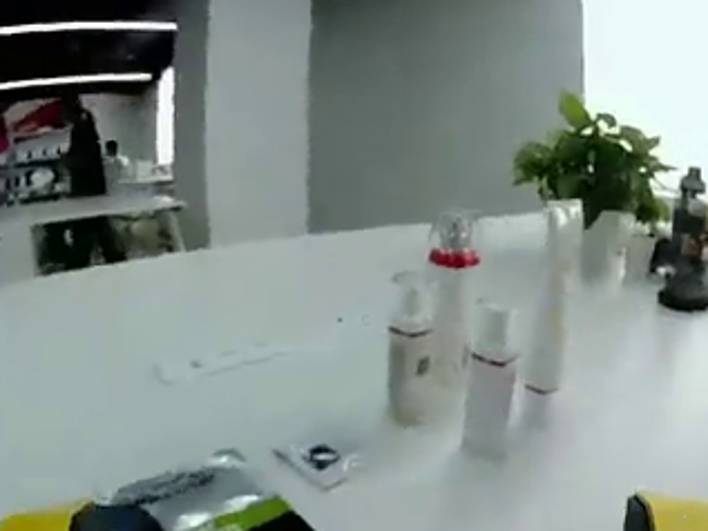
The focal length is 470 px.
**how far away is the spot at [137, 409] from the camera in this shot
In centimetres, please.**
about 38 centimetres

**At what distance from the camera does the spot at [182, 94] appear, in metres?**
about 2.78 metres

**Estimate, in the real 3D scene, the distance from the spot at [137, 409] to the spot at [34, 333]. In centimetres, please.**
about 30 centimetres

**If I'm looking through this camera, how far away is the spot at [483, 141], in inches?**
about 106 inches

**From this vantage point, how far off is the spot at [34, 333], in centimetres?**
about 54 centimetres

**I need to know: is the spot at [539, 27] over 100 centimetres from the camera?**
yes

